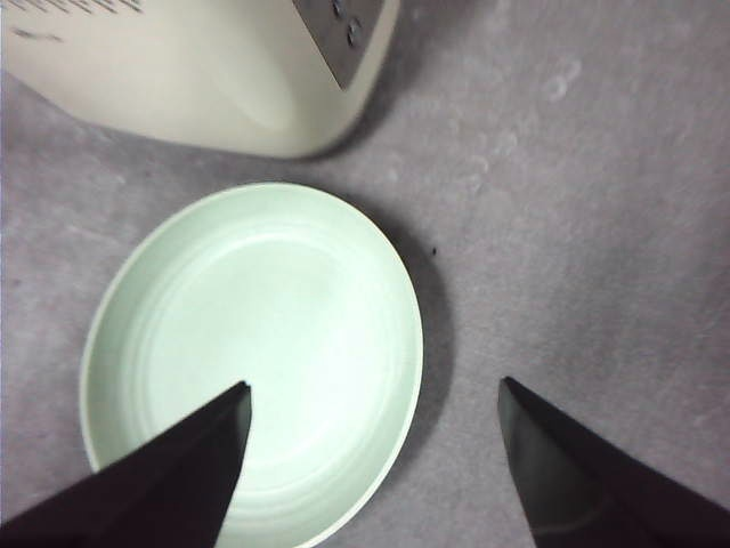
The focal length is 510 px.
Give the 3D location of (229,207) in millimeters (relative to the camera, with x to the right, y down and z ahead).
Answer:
(-87, -39, 312)

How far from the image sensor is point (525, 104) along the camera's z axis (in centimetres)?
29.9

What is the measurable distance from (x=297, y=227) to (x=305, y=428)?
0.116 m

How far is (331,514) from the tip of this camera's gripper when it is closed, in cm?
14.5

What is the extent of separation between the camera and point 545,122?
292mm

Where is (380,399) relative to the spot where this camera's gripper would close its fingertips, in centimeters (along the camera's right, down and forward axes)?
(0.2, 3.6, 14.2)

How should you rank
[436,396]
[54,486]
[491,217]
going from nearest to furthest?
1. [436,396]
2. [491,217]
3. [54,486]

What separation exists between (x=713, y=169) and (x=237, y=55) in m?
0.237

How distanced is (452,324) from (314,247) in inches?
3.73

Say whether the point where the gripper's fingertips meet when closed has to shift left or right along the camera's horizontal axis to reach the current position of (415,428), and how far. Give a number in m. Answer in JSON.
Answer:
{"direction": "right", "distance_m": 0.020}

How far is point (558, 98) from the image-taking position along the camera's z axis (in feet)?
0.966

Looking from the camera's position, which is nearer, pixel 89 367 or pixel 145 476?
pixel 145 476

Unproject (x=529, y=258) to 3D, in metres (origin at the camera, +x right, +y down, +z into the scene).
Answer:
(0.082, -0.007, 0.272)

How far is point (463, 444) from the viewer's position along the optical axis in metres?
0.254

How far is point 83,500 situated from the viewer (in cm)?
7.4

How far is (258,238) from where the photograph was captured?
0.317m

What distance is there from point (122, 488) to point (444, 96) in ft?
0.947

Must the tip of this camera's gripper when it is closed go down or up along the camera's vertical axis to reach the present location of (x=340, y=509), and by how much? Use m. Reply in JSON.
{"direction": "down", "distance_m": 0.080}

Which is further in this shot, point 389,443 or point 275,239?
point 275,239

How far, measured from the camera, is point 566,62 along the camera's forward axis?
300 millimetres

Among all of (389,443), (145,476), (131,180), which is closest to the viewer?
(145,476)

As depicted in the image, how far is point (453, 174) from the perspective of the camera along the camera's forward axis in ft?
0.981

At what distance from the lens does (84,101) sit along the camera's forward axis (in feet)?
1.066

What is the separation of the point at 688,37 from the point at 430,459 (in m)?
0.268

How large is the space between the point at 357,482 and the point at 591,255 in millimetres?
162

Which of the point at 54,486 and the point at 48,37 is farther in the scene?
the point at 54,486

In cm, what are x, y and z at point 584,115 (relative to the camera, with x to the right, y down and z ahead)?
(11.7, -8.7, 28.7)
